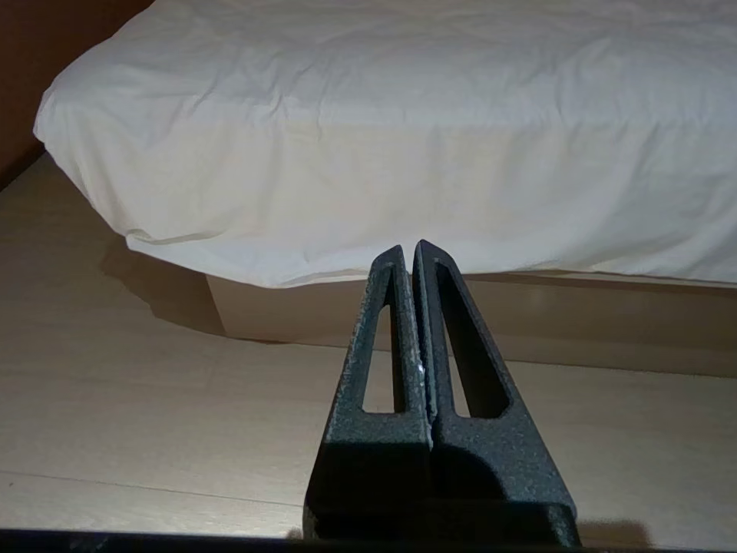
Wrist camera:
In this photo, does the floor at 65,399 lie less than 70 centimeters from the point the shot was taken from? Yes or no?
no

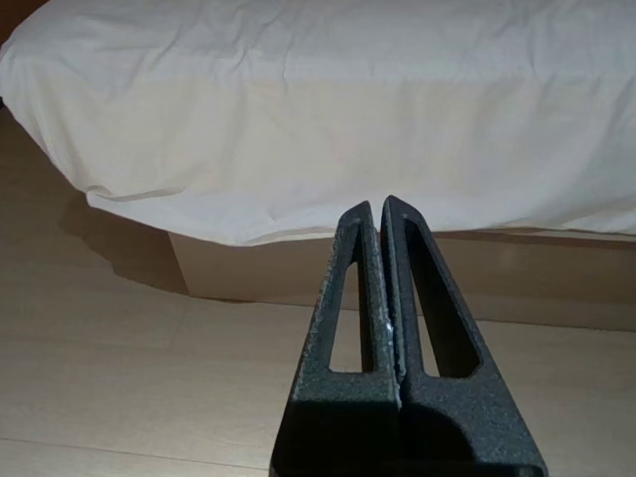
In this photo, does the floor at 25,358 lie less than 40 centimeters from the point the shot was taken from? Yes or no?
no

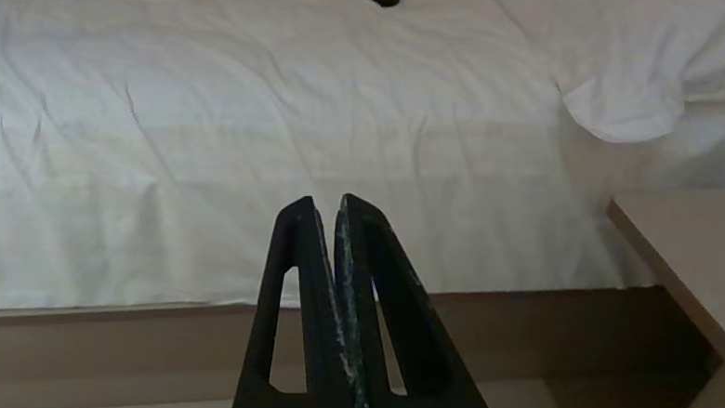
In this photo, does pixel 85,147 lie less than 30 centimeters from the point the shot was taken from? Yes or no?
no

